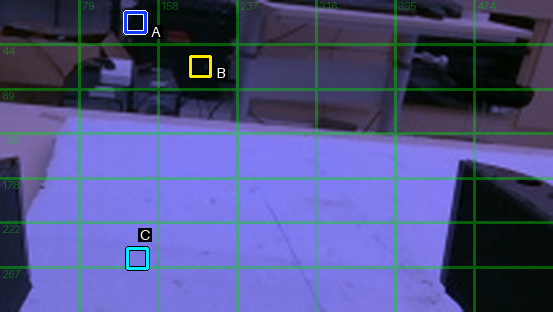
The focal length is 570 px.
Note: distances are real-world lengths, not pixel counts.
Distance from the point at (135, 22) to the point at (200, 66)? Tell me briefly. They're about 0.38 m apart.
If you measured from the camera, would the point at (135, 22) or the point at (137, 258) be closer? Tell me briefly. The point at (137, 258) sits closer.
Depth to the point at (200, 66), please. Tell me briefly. 2.62 m or so.
